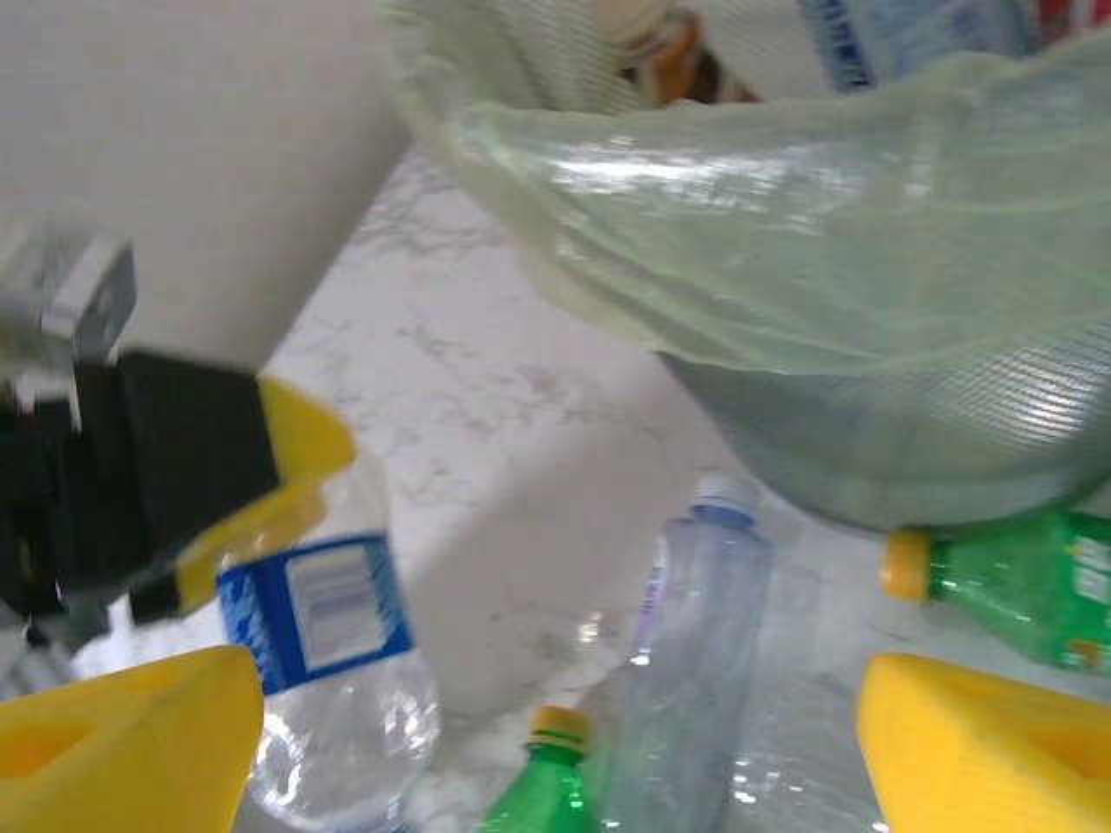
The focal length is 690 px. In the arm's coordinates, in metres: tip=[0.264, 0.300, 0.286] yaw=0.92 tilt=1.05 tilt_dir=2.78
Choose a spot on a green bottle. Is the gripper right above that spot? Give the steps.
Green bottle: at (545, 799)
Where the gripper would land: (832, 796)
Error right in the image ~ -0.123 m
Error up in the image ~ 0.000 m
Image right, in the arm's axes = (cos(yaw), sin(yaw)) = (cos(0.92), sin(0.92)) = (0.606, 0.796)
Image up, in the arm's axes = (-sin(yaw), cos(yaw)) = (-0.796, 0.606)
Move = error right * image right + error up * image up = -0.123 * (0.606, 0.796) + 0.000 * (-0.796, 0.606) = (-0.075, -0.098) m
New position = tip + move = (0.264, 0.300) + (-0.075, -0.098) = (0.189, 0.202) m
Distance to move = sqrt((-0.075)**2 + (-0.098)**2) = 0.123 m
Lined up (within 0.02 m)? 0.123 >= 0.02, so no
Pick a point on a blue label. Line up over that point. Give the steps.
Blue label: at (318, 611)
Where the gripper would land: (832, 796)
Error right in the image ~ -0.116 m
Error up in the image ~ 0.042 m
Image right, in the arm's axes = (cos(yaw), sin(yaw)) = (cos(0.92), sin(0.92)) = (0.606, 0.796)
Image up, in the arm's axes = (-sin(yaw), cos(yaw)) = (-0.796, 0.606)
Move = error right * image right + error up * image up = -0.116 * (0.606, 0.796) + 0.042 * (-0.796, 0.606) = (-0.104, -0.067) m
New position = tip + move = (0.264, 0.300) + (-0.104, -0.067) = (0.160, 0.233) m
Distance to move = sqrt((-0.104)**2 + (-0.067)**2) = 0.124 m
Lined up already (within 0.02 m)? 0.124 >= 0.02, so no
